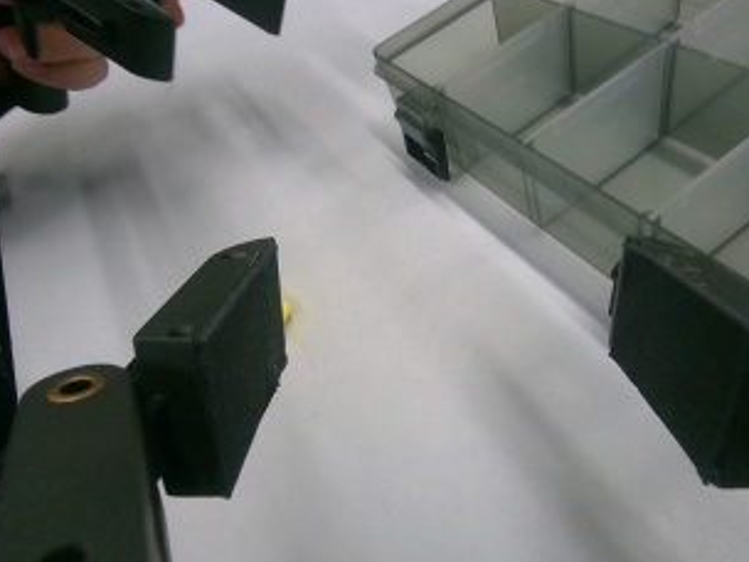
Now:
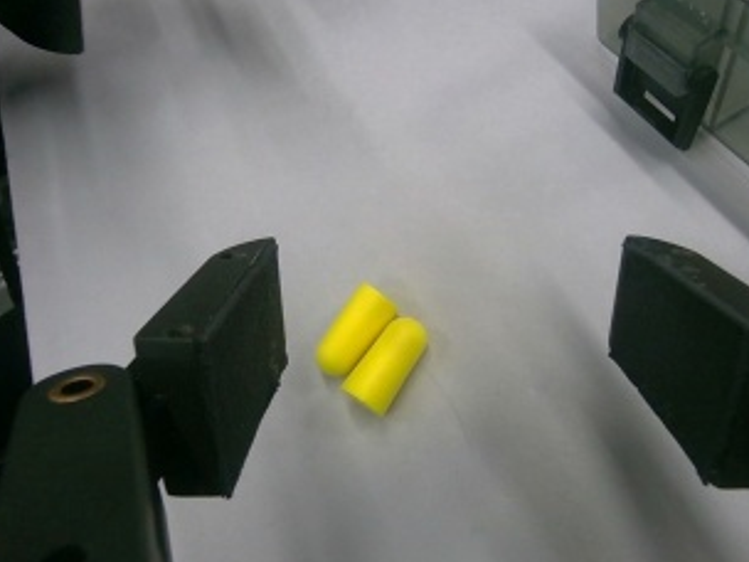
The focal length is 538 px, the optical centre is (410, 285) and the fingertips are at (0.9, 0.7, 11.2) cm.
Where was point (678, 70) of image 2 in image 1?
[420, 132]
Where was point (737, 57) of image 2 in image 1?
[452, 124]
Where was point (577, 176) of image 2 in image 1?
[388, 205]
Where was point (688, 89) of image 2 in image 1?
[429, 142]
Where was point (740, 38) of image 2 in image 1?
[446, 113]
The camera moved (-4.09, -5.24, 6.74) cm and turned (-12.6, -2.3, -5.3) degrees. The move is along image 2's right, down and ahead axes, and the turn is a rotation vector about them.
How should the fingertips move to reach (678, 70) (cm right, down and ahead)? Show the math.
Match in image 1: (420, 132)
Lens distortion: small
Without the rotation = (420, 132) rotated by (12.6, 2.3, 5.3) degrees = (465, -4)
Disparity in x = 465 - 678 = -213 px
Pixels from centre = 465 - 410 = 55 px
Depth = (focal length * move right - pixels from centre * move ahead) / disparity = (538 * (-4.09) - 55 * 6.74) / (-213) = (-2200.42 - 370.7) / (-213) = -2571.12 / (-213) = 12.1 cm
Right of the camera = (x - centre x) * depth / focal length = (678 - 410) * 12.1 / 538 = 6.0 cm
Down from the camera = (y - centre y) * depth / focal length = (70 - 285) * 12.1 / 538 = -4.8 cm
Offset = (right, down, depth) - fingertips = (6.0, -4.8, 12.1) - (0.9, 0.7, 11.2) = (5.1, -5.5, 0.9) cm
Is that point where the fingertips would close? no
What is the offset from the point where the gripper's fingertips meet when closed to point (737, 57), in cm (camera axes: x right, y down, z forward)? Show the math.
Match in image 1: (452, 124)
Lens distortion: small
Without the rotation = (452, 124) rotated by (12.6, 2.3, 5.3) degrees = (501, -11)
Disparity in x = 501 - 737 = -236 px
Pixels from centre = 501 - 410 = 91 px
Depth = (focal length * move right - pixels from centre * move ahead) / disparity = (538 * (-4.09) - 91 * 6.74) / (-236) = (-2200.42 - 613.34) / (-236) = -2813.76 / (-236) = 11.9 cm
Right of the camera = (x - centre x) * depth / focal length = (737 - 410) * 11.9 / 538 = 7.2 cm
Down from the camera = (y - centre y) * depth / focal length = (57 - 285) * 11.9 / 538 = -5.0 cm
Offset = (right, down, depth) - fingertips = (7.2, -5.0, 11.9) - (0.9, 0.7, 11.2) = (6.3, -5.7, 0.7) cm
Is that point where the fingertips would close? no
